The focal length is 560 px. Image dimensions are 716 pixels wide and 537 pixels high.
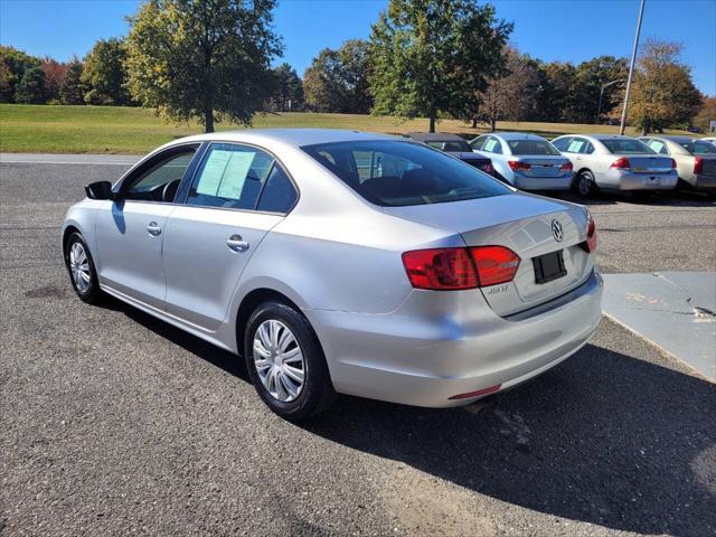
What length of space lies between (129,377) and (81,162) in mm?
18136

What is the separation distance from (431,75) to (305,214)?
3769 cm

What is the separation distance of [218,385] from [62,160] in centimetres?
1955

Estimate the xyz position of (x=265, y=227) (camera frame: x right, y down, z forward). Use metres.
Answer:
(-0.52, -0.23, 3.13)

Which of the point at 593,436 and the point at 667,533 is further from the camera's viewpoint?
the point at 593,436

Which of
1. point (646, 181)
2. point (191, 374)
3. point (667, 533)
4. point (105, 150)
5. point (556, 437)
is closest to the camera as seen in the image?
point (667, 533)

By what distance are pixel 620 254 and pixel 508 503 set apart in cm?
570

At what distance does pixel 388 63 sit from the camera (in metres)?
40.0

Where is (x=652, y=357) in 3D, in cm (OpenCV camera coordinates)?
(219, 66, 417)

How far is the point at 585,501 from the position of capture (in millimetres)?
2564

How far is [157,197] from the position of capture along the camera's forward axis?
4238 mm

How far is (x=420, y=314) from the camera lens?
2.51 m

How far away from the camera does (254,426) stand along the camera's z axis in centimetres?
317

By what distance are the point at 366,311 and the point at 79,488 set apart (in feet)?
5.12

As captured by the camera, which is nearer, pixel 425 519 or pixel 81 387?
pixel 425 519

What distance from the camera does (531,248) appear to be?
9.08 ft

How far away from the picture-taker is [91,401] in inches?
134

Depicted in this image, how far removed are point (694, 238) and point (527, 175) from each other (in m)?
4.09

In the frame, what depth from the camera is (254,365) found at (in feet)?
10.8

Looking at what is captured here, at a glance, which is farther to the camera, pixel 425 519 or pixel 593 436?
pixel 593 436

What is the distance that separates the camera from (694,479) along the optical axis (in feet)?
9.00

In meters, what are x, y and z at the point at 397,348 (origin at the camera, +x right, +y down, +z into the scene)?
(0.18, 0.37, 2.58)

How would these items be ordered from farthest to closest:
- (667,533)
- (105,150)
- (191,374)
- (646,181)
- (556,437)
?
(105,150) → (646,181) → (191,374) → (556,437) → (667,533)
